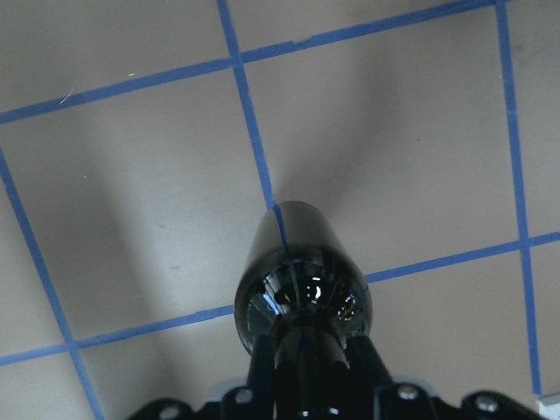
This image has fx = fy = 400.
lens-to-point at x=167, y=43 distance (inches): 14.3
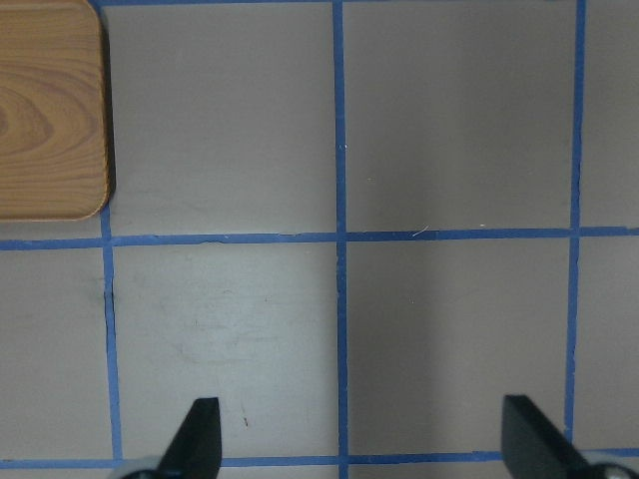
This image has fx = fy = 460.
lens-to-point at x=498, y=393 distance (inches): 19.2
